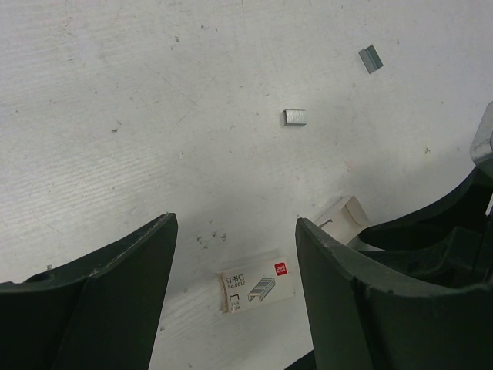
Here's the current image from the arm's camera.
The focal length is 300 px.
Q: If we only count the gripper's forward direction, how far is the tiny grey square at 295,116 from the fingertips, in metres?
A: 0.125m
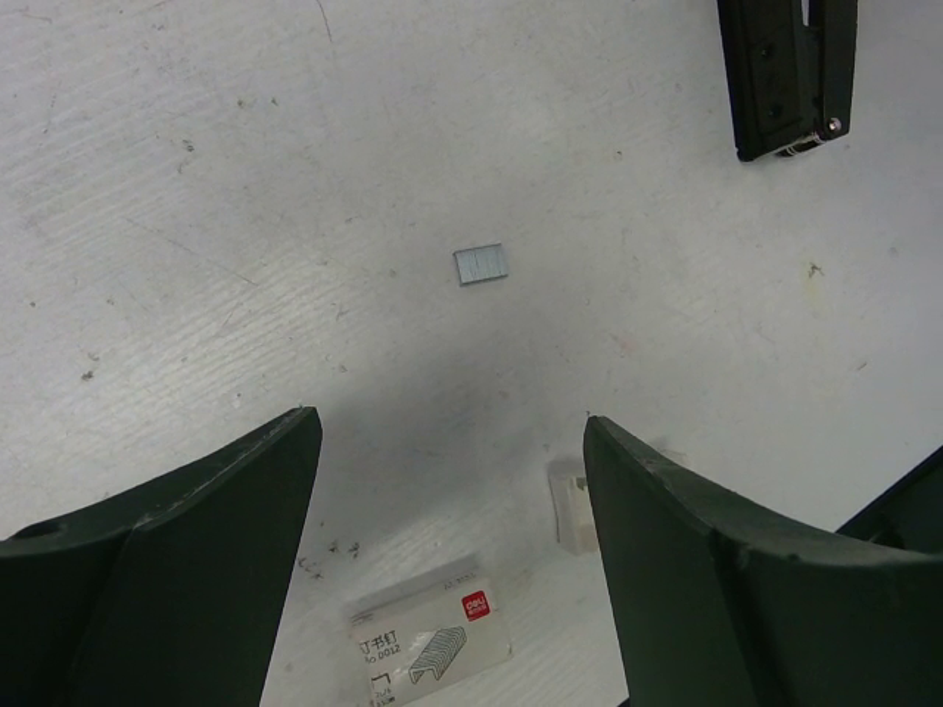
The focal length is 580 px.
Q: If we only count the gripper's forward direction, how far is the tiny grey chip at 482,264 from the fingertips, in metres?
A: 0.086m
